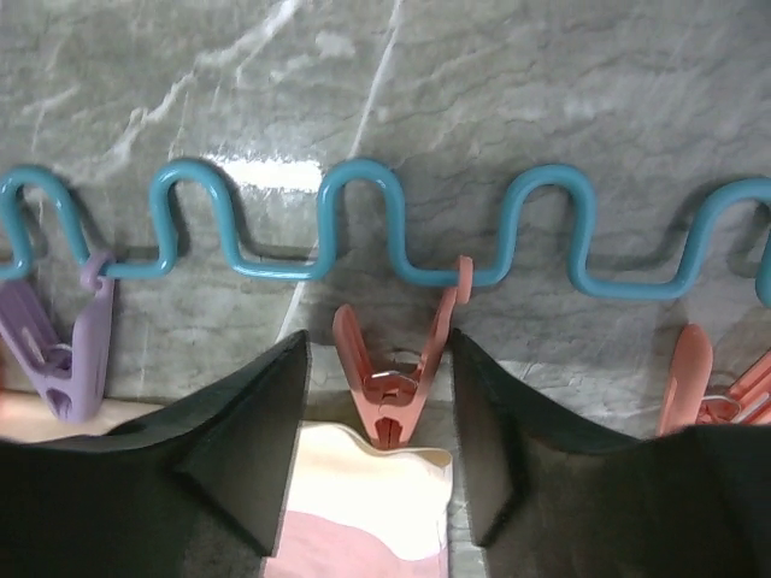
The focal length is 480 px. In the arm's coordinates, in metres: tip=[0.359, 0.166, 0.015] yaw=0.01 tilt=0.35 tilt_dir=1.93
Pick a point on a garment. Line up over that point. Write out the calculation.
Garment: at (365, 514)
Where the gripper would land: (379, 337)
Error right in the picture ≈ -0.008 m
Error up in the picture ≈ -0.093 m
Picture right, in the arm's axes = (cos(yaw), sin(yaw)) = (cos(0.01), sin(0.01)) = (1.000, 0.010)
Picture up, in the arm's axes = (-sin(yaw), cos(yaw)) = (-0.010, 1.000)
Move = error right × picture right + error up × picture up = -0.008 × (1.000, 0.010) + (-0.093) × (-0.010, 1.000) = (-0.007, -0.093) m
Target = tip + move = (0.359, 0.166) + (-0.007, -0.093) = (0.352, 0.073) m
Length of the move = √((-0.007)² + (-0.093)²) = 0.093 m
Lined up to begin with (within 0.02 m)? 0.093 ≥ 0.02, so no
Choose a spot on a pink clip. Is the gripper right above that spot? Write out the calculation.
Pink clip: at (389, 397)
Where the gripper would land: (379, 337)
Error right in the picture ≈ 0.005 m
Error up in the picture ≈ -0.015 m
Picture right, in the arm's axes = (cos(yaw), sin(yaw)) = (cos(0.01), sin(0.01)) = (1.000, 0.010)
Picture up, in the arm's axes = (-sin(yaw), cos(yaw)) = (-0.010, 1.000)
Move = error right × picture right + error up × picture up = 0.005 × (1.000, 0.010) + (-0.015) × (-0.010, 1.000) = (0.005, -0.015) m
Target = tip + move = (0.359, 0.166) + (0.005, -0.015) = (0.364, 0.151) m
Length of the move = √(0.005² + (-0.015)²) = 0.016 m
Lined up (within 0.02 m)? 0.016 < 0.02, so yes
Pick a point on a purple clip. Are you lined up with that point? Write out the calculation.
Purple clip: at (68, 373)
Where the gripper would land: (379, 337)
Error right in the picture ≈ -0.105 m
Error up in the picture ≈ -0.015 m
Picture right, in the arm's axes = (cos(yaw), sin(yaw)) = (cos(0.01), sin(0.01)) = (1.000, 0.010)
Picture up, in the arm's axes = (-sin(yaw), cos(yaw)) = (-0.010, 1.000)
Move = error right × picture right + error up × picture up = -0.105 × (1.000, 0.010) + (-0.015) × (-0.010, 1.000) = (-0.105, -0.016) m
Target = tip + move = (0.359, 0.166) + (-0.105, -0.016) = (0.254, 0.150) m
Length of the move = √((-0.105)² + (-0.016)²) = 0.106 m
Lined up (within 0.02 m)? 0.106 ≥ 0.02, so no
